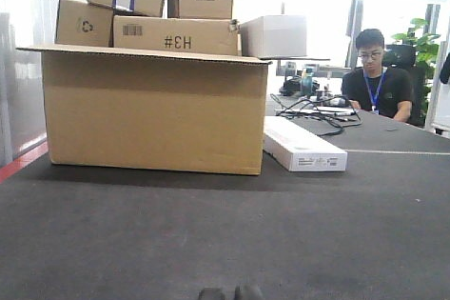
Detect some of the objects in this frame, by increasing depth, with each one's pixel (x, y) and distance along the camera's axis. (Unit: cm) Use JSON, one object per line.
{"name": "white cardboard box", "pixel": [268, 36], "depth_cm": 87.4}
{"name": "small brown cardboard box", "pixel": [177, 35], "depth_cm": 95.9}
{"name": "large brown cardboard box", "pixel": [114, 107], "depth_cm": 96.6}
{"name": "white cardboard box", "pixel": [296, 149], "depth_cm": 110.2}

